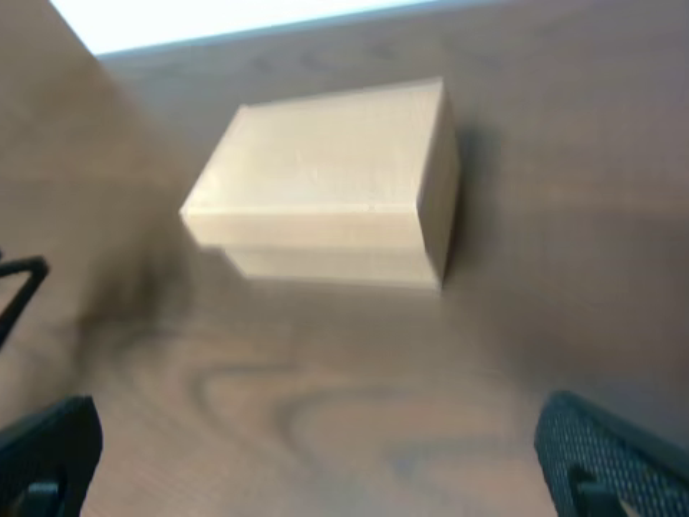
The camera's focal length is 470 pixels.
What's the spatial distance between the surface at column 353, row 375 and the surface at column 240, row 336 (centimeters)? 11.6
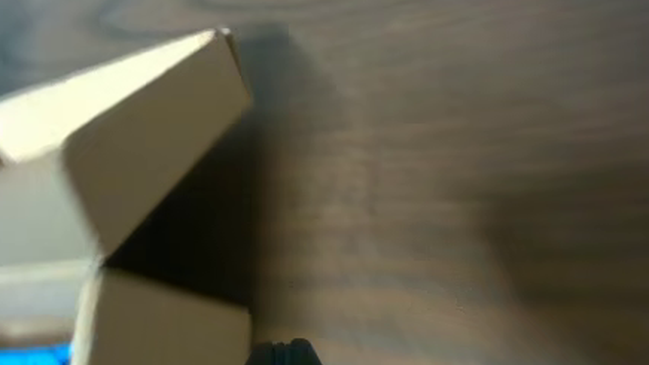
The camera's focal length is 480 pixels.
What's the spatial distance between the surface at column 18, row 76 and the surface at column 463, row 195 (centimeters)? 34.9
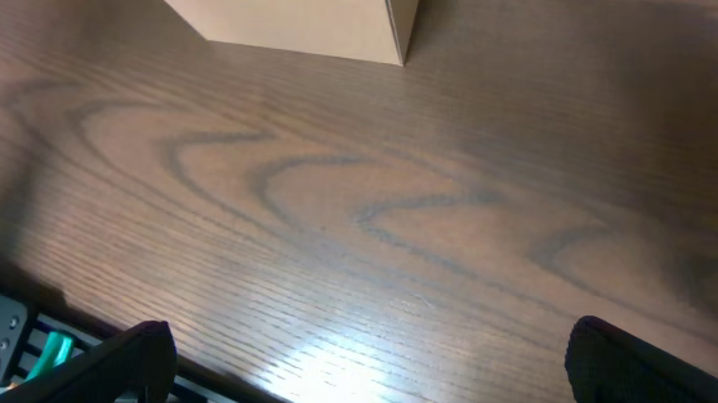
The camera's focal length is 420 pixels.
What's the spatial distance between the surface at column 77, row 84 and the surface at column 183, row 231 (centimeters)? 19.5
